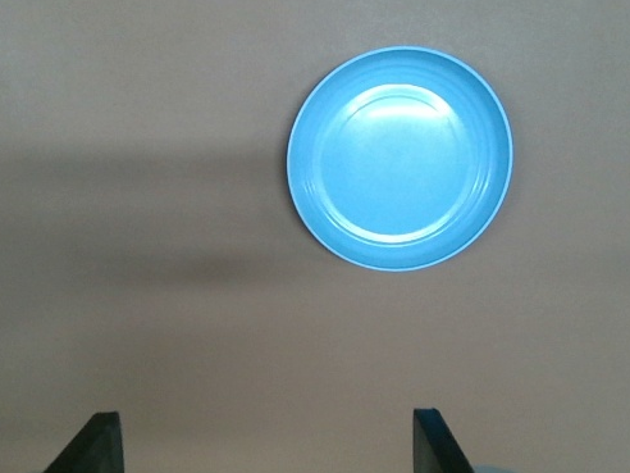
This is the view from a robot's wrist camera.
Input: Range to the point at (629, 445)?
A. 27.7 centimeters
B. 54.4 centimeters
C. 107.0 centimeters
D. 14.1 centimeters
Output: B
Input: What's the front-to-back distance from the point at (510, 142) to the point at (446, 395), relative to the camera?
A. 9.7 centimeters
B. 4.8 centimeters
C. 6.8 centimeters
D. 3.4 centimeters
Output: A
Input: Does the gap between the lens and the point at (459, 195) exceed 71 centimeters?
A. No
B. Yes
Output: A
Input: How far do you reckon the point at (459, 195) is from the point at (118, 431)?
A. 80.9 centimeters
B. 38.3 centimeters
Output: B
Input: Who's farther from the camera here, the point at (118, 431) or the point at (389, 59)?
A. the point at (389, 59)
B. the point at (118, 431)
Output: A
